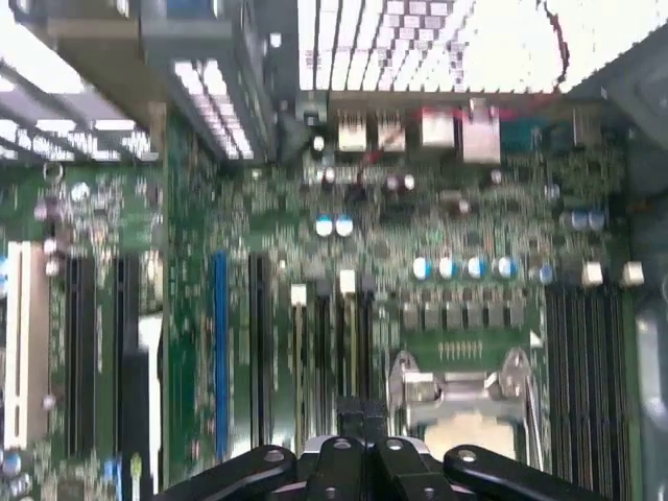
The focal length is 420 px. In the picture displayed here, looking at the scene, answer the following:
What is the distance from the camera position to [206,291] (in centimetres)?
16.7

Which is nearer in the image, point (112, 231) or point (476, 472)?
point (476, 472)

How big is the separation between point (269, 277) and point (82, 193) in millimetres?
96

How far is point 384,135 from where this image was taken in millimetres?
188

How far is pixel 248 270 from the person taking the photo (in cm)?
19.3

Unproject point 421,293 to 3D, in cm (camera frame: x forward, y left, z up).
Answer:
(19.9, -4.3, -1.8)

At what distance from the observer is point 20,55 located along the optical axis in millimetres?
102

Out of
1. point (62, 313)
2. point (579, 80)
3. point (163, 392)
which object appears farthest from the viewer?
point (62, 313)

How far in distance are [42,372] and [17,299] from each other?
0.112 ft

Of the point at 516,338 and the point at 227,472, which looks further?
the point at 516,338

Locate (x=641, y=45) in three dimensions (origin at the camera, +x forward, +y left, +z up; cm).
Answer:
(13.5, -10.2, 7.0)

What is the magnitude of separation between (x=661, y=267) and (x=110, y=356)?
0.857ft

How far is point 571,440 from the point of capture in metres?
0.199

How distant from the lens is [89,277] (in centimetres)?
18.8

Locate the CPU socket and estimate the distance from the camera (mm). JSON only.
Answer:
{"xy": [463, 392], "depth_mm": 194}

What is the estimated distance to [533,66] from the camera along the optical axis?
148mm

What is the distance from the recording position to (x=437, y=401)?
0.632ft

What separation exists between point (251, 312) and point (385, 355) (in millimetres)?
67
